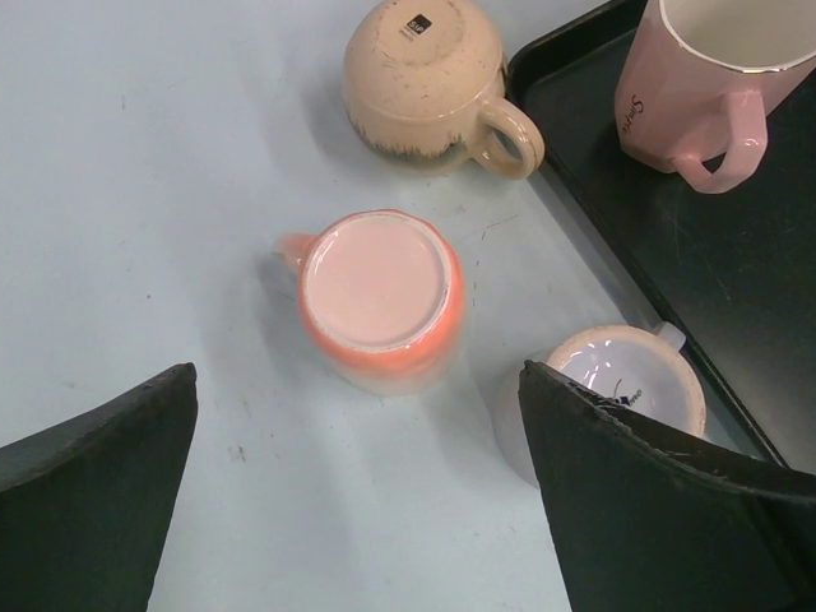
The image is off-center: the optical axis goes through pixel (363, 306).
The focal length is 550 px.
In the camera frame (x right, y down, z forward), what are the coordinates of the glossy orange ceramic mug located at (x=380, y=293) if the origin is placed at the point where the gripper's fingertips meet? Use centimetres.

(1.0, -2.5, 11.1)

